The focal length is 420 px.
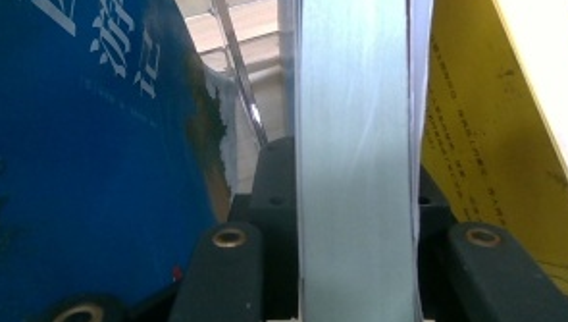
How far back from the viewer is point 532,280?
0.194ft

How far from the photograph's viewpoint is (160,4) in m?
0.167

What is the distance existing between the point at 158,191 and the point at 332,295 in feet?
0.347

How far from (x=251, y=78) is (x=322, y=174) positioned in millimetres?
250

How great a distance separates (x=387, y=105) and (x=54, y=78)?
60 mm

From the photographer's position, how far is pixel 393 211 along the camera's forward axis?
0.220ft

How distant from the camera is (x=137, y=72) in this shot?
0.136 meters

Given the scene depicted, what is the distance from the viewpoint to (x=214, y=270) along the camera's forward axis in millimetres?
65

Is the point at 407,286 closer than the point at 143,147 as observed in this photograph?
Yes

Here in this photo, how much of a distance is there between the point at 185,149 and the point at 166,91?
3.2cm

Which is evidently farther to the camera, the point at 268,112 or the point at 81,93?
the point at 268,112

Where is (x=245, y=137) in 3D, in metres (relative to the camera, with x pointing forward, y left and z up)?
(0.304, 0.028, 0.017)

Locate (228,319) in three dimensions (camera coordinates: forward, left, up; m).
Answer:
(0.055, 0.007, -0.021)

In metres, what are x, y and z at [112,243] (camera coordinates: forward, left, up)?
(0.097, 0.039, -0.019)

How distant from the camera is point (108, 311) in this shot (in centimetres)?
6.1

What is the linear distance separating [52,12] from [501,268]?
0.087 meters

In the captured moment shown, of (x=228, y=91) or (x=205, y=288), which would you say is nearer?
(x=205, y=288)

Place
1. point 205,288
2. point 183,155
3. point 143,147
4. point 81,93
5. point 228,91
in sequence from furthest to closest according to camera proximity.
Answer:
point 228,91 → point 183,155 → point 143,147 → point 81,93 → point 205,288

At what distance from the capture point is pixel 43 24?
7.3 cm

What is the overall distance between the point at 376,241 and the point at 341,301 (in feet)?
0.036

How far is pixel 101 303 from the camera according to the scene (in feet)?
0.205

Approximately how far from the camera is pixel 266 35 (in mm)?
312

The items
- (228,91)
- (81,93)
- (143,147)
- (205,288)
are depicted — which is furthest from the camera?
(228,91)
